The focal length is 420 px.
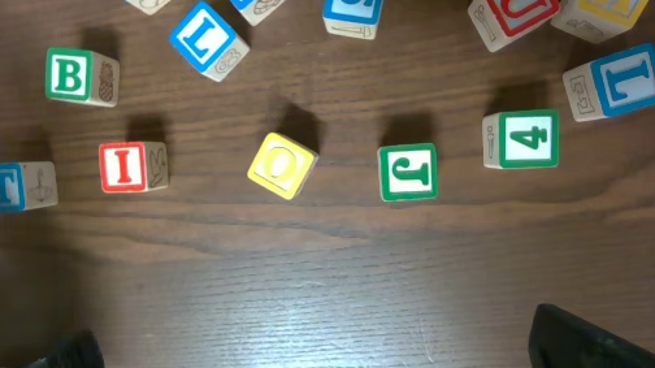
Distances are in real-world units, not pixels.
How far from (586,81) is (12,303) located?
1.305ft

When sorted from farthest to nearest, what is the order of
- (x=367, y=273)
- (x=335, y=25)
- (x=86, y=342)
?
(x=367, y=273), (x=335, y=25), (x=86, y=342)

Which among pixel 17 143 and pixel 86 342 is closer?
pixel 86 342

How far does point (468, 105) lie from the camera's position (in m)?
0.256

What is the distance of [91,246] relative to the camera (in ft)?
0.928

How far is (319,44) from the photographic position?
0.855ft

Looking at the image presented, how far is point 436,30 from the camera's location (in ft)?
0.835

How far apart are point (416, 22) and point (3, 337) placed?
1.191ft

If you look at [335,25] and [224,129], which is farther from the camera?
[224,129]

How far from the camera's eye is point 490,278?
26.3cm

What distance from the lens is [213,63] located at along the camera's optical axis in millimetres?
236

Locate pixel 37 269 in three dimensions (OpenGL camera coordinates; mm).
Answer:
(-209, -62, -288)

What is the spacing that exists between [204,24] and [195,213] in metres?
0.118

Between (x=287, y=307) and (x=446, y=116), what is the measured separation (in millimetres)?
156

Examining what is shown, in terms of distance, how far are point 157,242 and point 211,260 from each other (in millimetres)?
39

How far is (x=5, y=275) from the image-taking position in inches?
11.42

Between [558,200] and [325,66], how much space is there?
16.0 cm

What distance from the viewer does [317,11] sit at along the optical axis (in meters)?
0.259

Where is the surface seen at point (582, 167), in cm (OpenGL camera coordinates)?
(14.8, 1.0, -25.3)

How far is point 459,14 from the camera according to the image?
25.3 centimetres

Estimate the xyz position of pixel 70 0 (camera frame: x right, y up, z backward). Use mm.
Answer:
(-170, 121, -271)

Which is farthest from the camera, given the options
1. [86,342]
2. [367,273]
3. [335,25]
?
[367,273]

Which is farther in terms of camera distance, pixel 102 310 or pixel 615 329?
pixel 102 310
